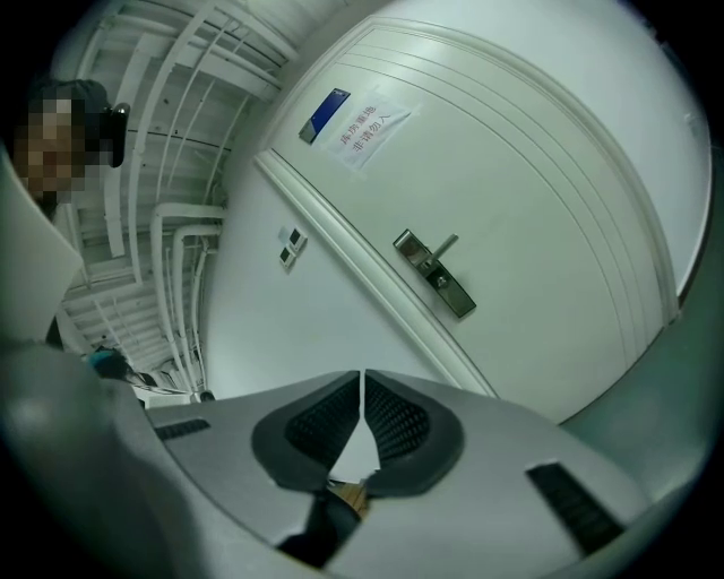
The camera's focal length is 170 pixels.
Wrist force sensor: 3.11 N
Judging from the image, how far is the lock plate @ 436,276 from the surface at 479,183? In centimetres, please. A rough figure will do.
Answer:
31
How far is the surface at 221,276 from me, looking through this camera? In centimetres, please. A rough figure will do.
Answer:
110
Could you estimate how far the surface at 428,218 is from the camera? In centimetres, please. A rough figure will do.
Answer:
48
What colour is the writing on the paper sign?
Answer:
Red.
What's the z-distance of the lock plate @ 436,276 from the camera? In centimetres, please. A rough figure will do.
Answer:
50
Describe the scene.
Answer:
A fisheye view shows a gripper with dark, textured fingers in front of a closed, pale door with a metal handle. A paper sign with red writing and a blue plaque are on the door, and small panels are on the wall beside it. On the left, a person with a blurred face stands beneath a ceiling with white pipes and beams.
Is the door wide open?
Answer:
No, the door is shut.
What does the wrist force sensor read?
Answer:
3.11 N.
